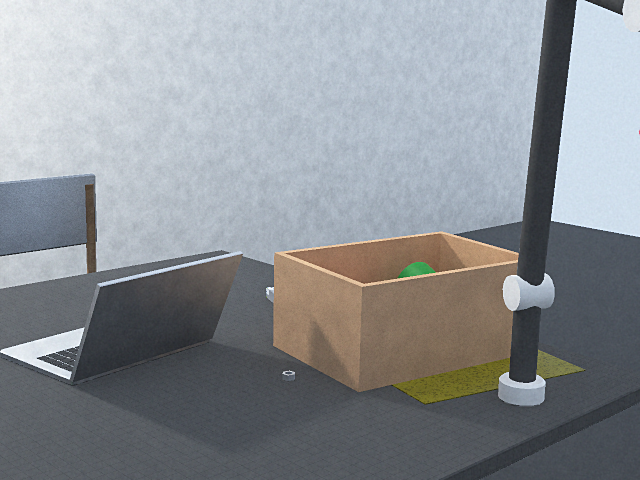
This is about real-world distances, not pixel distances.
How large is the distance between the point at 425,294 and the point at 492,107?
491.0 centimetres

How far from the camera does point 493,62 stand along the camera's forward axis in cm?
620.9

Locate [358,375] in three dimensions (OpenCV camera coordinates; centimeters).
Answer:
(6.0, 21.1, 151.3)

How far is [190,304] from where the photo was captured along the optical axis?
1632 millimetres

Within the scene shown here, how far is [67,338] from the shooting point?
1712 mm

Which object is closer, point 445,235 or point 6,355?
point 6,355

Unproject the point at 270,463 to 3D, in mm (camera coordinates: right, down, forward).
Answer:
(-65, 291, 1269)

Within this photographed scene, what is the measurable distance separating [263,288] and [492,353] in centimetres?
61.5

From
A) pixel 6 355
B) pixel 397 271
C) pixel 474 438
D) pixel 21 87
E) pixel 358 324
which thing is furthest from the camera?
pixel 21 87

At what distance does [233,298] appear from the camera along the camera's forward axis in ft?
6.653

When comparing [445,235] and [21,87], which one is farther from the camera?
[21,87]

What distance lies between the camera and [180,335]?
65.51 inches

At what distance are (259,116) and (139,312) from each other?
3.553m

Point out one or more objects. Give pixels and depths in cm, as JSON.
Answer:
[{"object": "laptop", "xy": [136, 322], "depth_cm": 155.0}]

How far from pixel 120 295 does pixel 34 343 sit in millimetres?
292

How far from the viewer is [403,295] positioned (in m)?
1.531

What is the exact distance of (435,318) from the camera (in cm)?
157.8

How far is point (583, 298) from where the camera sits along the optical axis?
4.806 m
